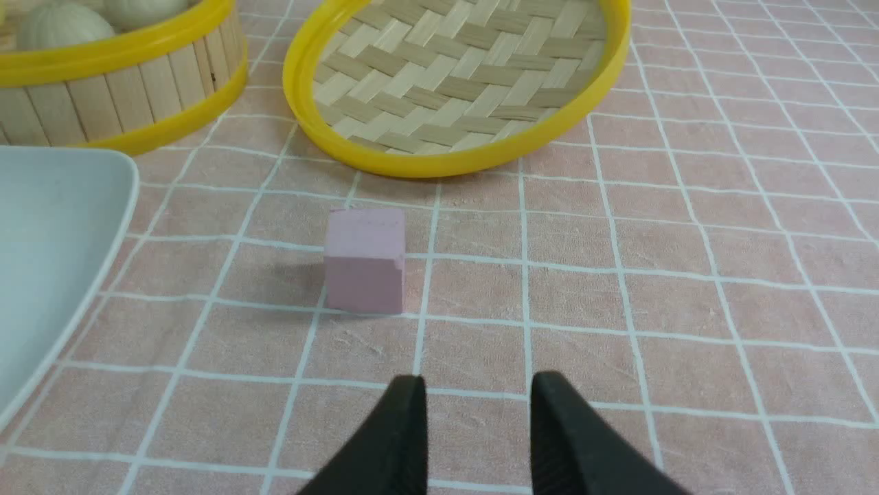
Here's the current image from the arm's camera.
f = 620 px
check: width of the pink cube at <364, 248> < 2 cm? -> no
For the pink cube at <364, 248> and the basket at <117, 93>, which is farther from the camera? -> The basket is further away.
Measure how far the pink cube at <364, 248> and the basket at <117, 93> are from each other. -> Roughly 18.8 cm.
